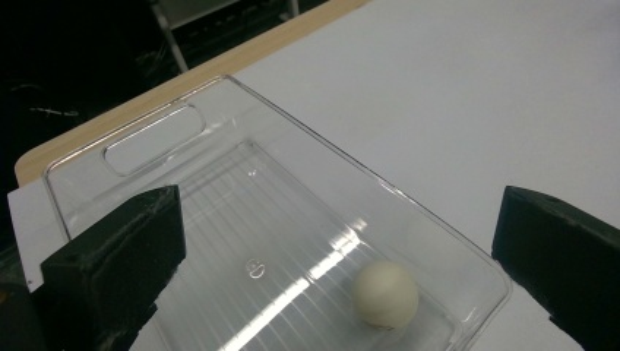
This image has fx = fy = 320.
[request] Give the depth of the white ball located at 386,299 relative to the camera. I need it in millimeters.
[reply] 176 millimeters
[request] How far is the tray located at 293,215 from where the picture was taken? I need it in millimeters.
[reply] 264 millimeters
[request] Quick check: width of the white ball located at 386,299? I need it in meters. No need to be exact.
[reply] 0.04 meters
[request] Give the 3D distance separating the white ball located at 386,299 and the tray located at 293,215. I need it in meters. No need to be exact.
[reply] 0.11 meters
